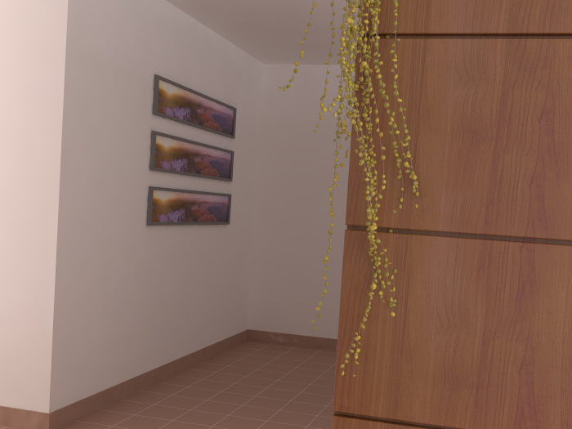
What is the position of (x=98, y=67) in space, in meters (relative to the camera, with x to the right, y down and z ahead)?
(-1.01, -0.79, 4.00)

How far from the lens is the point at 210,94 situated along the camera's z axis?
215 inches

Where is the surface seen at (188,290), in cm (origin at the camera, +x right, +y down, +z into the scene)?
(-71, 56, 529)

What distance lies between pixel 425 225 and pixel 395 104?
0.85 feet

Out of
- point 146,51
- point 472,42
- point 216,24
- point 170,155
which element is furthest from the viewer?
point 216,24

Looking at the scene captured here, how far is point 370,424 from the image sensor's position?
59.4 inches

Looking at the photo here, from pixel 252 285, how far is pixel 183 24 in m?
2.54

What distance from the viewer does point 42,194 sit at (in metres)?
3.74

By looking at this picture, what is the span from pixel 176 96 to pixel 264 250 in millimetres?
2052

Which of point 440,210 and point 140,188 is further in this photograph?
point 140,188

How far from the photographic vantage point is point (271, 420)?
13.6ft

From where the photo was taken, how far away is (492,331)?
144cm

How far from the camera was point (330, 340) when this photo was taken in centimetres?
636

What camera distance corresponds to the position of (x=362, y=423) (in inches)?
59.6

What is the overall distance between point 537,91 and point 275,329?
5290 millimetres

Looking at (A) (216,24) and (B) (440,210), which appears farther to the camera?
(A) (216,24)

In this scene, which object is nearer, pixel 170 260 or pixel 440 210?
pixel 440 210

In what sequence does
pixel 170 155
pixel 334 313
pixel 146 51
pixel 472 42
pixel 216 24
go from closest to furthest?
pixel 472 42
pixel 146 51
pixel 170 155
pixel 216 24
pixel 334 313

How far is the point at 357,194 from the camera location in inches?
59.9

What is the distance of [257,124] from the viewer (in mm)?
6512

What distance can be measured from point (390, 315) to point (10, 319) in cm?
285

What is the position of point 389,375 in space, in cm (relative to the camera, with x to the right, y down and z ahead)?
(22, 34, 150)

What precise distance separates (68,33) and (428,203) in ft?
9.11
